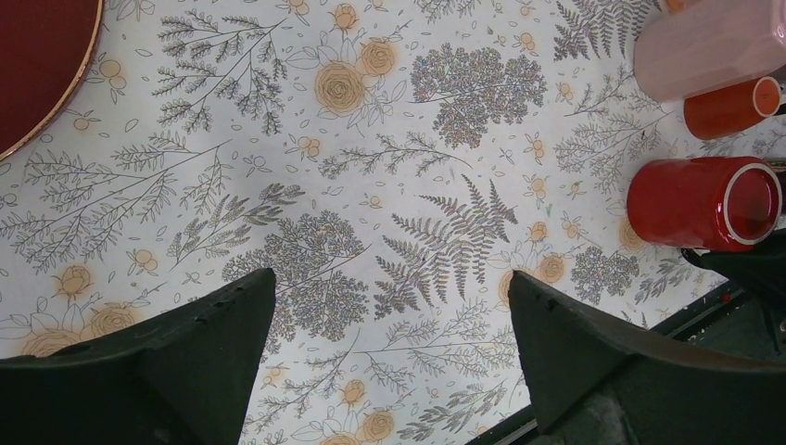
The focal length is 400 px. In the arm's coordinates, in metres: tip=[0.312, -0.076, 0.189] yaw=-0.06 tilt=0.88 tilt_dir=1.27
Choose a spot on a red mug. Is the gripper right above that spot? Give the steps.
Red mug: at (704, 202)
Spot straight below the gripper: (329, 242)
Offset right in the picture ≈ 0.306 m
Offset up in the picture ≈ 0.034 m
Picture right, in the arm's axes = (cos(yaw), sin(yaw)) = (cos(-0.06), sin(-0.06)) = (0.998, -0.060)
Picture up, in the arm's axes = (-sin(yaw), cos(yaw)) = (0.060, 0.998)
Move = offset right * picture right + offset up * picture up = 0.306 * (0.998, -0.060) + 0.034 * (0.060, 0.998) = (0.307, 0.016) m
Target = tip + move = (0.312, -0.076) + (0.307, 0.016) = (0.619, -0.060) m
Distance to move = sqrt(0.307^2 + 0.016^2) = 0.307 m
Lined up (within 0.02 m)? 0.307 >= 0.02, so no
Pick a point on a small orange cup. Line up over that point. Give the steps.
Small orange cup: at (732, 107)
Spot straight below the gripper: (329, 242)
Offset right in the picture ≈ 0.384 m
Offset up in the picture ≈ 0.129 m
Picture right, in the arm's axes = (cos(yaw), sin(yaw)) = (cos(-0.06), sin(-0.06)) = (0.998, -0.060)
Picture up, in the arm's axes = (-sin(yaw), cos(yaw)) = (0.060, 0.998)
Move = offset right * picture right + offset up * picture up = 0.384 * (0.998, -0.060) + 0.129 * (0.060, 0.998) = (0.391, 0.106) m
Target = tip + move = (0.312, -0.076) + (0.391, 0.106) = (0.703, 0.030) m
Distance to move = sqrt(0.391^2 + 0.106^2) = 0.405 m
Lined up before moving (within 0.02 m)? 0.405 >= 0.02, so no
